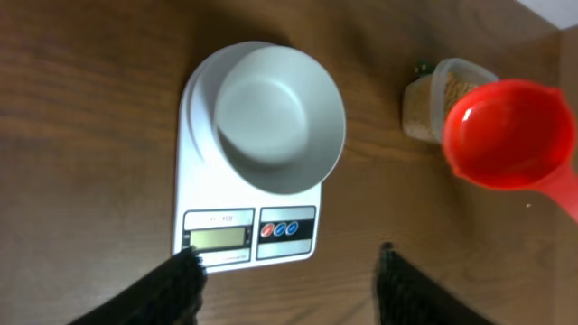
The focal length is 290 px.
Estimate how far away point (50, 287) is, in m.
0.226
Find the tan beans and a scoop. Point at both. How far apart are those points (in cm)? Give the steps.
Tan beans: pixel (456, 87), depth ≈ 40.6 cm
Scoop: pixel (508, 134), depth ≈ 18.2 cm
Gap across the image ≈ 12.9 cm
Depth gap = 40.6 - 18.2 = 22.4 cm
Straight-line distance = sqrt(gap across the image^2 + depth gap^2) = sqrt(12.9^2 + 22.4^2) = 25.8 cm
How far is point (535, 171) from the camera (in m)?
0.177
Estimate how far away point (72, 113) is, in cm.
23.2
